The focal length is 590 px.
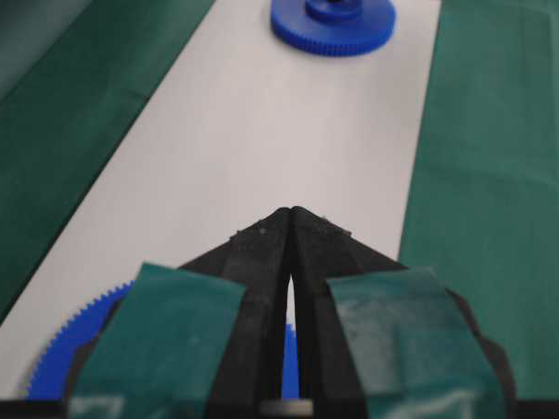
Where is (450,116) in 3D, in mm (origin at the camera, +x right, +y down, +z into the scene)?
(135, -73, 461)

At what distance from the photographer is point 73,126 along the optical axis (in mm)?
426

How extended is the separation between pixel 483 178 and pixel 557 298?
0.101 metres

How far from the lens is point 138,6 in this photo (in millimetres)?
539

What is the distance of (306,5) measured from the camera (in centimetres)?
51.8

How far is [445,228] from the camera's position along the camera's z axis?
38.6cm

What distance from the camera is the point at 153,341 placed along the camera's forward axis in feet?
0.250

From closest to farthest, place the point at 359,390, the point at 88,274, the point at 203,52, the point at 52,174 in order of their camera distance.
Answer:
the point at 359,390 → the point at 88,274 → the point at 52,174 → the point at 203,52

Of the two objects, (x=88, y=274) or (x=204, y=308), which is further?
(x=88, y=274)

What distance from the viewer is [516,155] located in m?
0.436

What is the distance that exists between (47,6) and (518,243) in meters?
0.422

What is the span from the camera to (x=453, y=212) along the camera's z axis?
1.297ft

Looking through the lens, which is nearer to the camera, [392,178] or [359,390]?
[359,390]

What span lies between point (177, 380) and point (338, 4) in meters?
0.492

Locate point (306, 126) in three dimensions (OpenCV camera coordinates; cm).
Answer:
(2.0, -6.2, 43.8)

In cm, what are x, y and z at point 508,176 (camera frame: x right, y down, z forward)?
(16.4, -2.4, 42.1)

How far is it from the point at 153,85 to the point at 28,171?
0.122 m

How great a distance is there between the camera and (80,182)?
391 millimetres

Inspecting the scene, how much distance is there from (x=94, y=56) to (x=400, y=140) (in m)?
0.260

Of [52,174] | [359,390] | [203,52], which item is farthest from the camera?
[203,52]

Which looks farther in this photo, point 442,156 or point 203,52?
point 203,52

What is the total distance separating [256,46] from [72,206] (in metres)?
0.221

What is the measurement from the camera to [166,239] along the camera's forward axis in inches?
14.21
